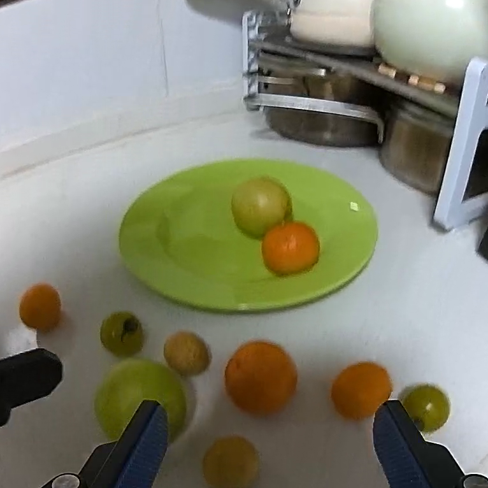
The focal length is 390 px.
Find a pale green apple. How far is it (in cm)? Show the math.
Location: (261, 206)
Opposite edges: (233, 222), (285, 187)
Span in the image = √((285 - 233)² + (222 - 187)²) = 63 px
Physical span ≈ 5.0 cm
Distance = focal length × physical span / span in the image = 390 × 5.0 / 63 = 31.0 cm
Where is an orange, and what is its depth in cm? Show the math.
Location: (290, 247)
Opposite edges: (262, 253), (319, 243)
Span in the image = √((319 - 262)² + (253 - 243)²) = 58 px
Physical span ≈ 4.1 cm
Distance = focal length × physical span / span in the image = 390 × 4.1 / 58 = 27.6 cm
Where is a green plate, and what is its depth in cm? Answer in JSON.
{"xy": [170, 243], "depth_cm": 32.2}
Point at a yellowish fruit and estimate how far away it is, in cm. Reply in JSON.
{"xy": [230, 462], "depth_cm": 17.7}
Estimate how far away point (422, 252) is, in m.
0.33
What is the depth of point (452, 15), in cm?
23.2
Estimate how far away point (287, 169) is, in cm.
39.3
